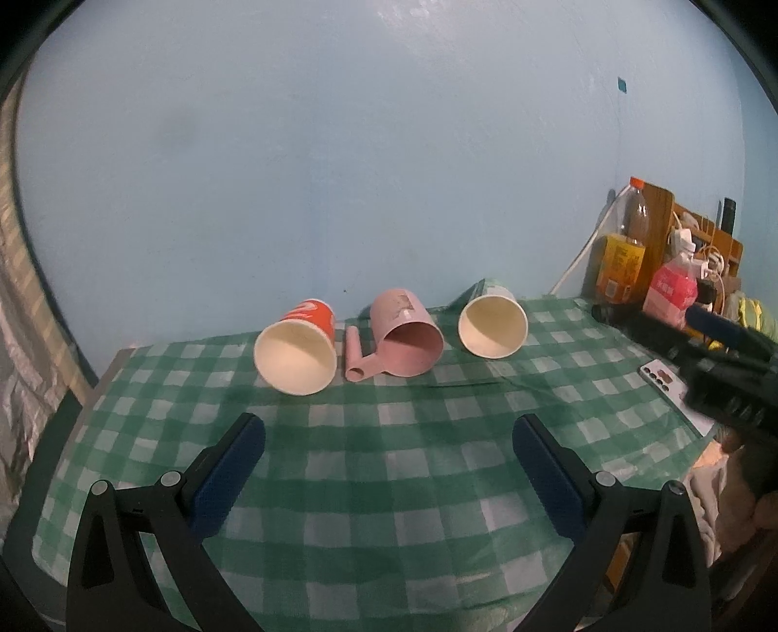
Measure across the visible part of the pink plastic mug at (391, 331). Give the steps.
Real size ≈ 10.6 cm
Opposite edges: (388, 290), (395, 375)
Size in the image = √((395 - 388)² + (375 - 290)²) = 85 px
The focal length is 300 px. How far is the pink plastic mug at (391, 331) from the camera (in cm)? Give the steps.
Distance from the camera = focal length · real size / size in the image = 300 · 10.6 / 85 = 37.4 cm
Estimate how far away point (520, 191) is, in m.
0.395
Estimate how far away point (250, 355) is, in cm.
37.2
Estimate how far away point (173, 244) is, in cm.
32.7
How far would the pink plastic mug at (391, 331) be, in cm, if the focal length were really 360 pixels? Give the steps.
Distance from the camera = focal length · real size / size in the image = 360 · 10.6 / 85 = 44.9 cm
